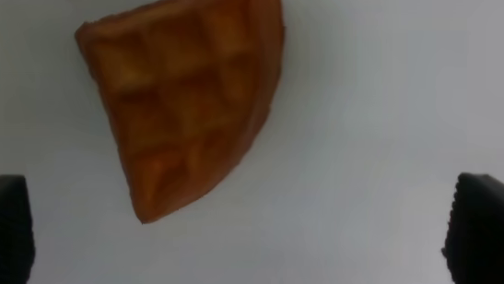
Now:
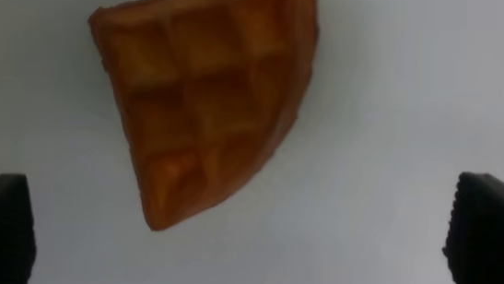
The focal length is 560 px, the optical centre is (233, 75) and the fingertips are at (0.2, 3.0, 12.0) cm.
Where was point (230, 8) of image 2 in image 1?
[201, 15]
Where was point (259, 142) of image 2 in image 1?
[235, 136]
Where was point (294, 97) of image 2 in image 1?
[265, 93]
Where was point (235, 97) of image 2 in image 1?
[210, 94]
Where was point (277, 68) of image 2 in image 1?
[247, 66]
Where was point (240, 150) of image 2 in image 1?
[217, 144]
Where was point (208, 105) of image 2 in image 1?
[187, 104]
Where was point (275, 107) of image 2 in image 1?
[247, 102]
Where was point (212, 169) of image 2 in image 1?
[193, 163]
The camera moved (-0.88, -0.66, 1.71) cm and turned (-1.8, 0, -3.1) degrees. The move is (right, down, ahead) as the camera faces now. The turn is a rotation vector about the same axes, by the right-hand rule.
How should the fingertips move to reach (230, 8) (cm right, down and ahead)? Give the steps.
Match in image 1: (201, 15)
Lens distortion: small
With the camera's turn undone = (201, 15) rotated by (1.8, 0, 3.1) degrees = (205, -5)
Shift in x = 205 - 230 = -25 px
Pixels from centre = 205 - 233 = -28 px
Depth = (focal length × move right - pixels from centre × move ahead) / shift = (560 × (-0.88) - (-28) × 1.71) / (-25) = (-492.8 - (-47.88)) / (-25) = -444.92 / (-25) = 17.8 cm
Right of the camera = (x - centre x) × depth / focal length = (230 - 233) × 17.8 / 560 = -0.1 cm
Down from the camera = (y - centre y) × depth / focal length = (8 - 75) × 17.8 / 560 = -2.1 cm
Offset = (right, down, depth) - fingertips = (-0.1, -2.1, 17.8) - (0.2, 3.0, 12.0) = (-0.3, -5.1, 5.8) cm
Between the fingers? no
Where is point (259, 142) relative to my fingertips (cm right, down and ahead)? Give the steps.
Match in image 1: (235, 136)
Lens distortion: small
With the camera's turn undone = (235, 136) rotated by (1.8, 0, 3.1) degrees = (232, 118)
Shift in x = 232 - 259 = -27 px
Pixels from centre = 232 - 233 = -1 px
Depth = (focal length × move right - pixels from centre × move ahead) / shift = (560 × (-0.88) - (-1) × 1.71) / (-27) = (-492.8 - (-1.71)) / (-27) = -491.09 / (-27) = 18.2 cm
Right of the camera = (x - centre x) × depth / focal length = (259 - 233) × 18.2 / 560 = 0.8 cm
Down from the camera = (y - centre y) × depth / focal length = (142 - 75) × 18.2 / 560 = 2.2 cm
Offset = (right, down, depth) - fingertips = (0.8, 2.2, 18.2) - (0.2, 3.0, 12.0) = (0.6, -0.8, 6.2) cm
Between the fingers? no
